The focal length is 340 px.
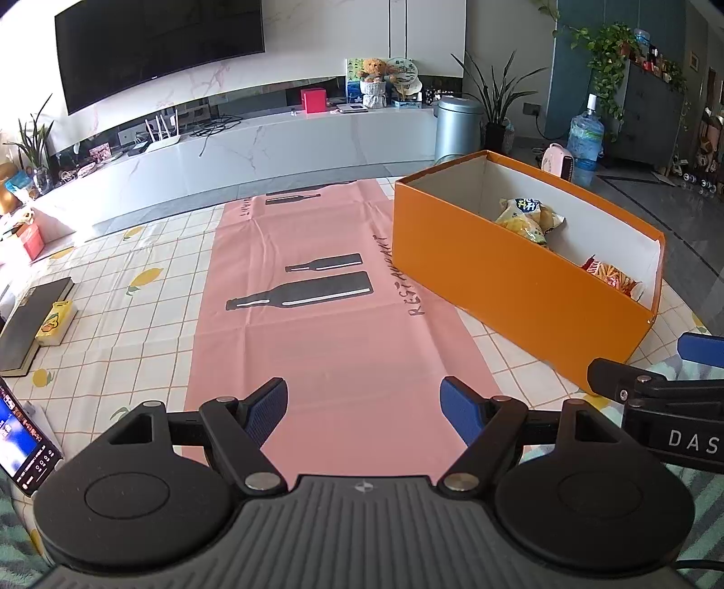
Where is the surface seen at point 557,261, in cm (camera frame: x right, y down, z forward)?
(16.7, -3.6, 25.4)

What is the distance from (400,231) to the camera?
390 mm

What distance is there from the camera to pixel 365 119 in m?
1.620

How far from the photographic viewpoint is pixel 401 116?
1647 mm

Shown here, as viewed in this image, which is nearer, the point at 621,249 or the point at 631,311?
the point at 631,311

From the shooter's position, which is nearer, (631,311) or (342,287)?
(631,311)

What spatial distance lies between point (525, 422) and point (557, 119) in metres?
2.847

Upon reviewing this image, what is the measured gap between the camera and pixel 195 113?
60.66 inches

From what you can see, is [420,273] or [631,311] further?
[420,273]

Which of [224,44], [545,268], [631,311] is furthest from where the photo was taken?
[224,44]

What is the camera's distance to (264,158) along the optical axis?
1626mm

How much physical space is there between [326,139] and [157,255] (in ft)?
4.660

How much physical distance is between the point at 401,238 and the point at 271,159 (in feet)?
4.980

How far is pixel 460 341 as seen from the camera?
1.122ft

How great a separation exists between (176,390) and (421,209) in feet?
1.046

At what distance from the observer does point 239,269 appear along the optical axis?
1.440 feet

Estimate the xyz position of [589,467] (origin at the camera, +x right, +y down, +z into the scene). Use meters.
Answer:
(0.050, 0.036, 0.055)

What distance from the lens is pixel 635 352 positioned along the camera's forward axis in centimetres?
31.6

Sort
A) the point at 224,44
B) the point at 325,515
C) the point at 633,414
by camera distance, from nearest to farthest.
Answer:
the point at 325,515
the point at 633,414
the point at 224,44

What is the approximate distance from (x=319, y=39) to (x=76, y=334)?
186.6 centimetres

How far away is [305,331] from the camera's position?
35.6 cm

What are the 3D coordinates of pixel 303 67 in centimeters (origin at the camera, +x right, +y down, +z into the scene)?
(-33.6, -132.2, 153.8)

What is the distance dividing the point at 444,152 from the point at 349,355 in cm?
168.3
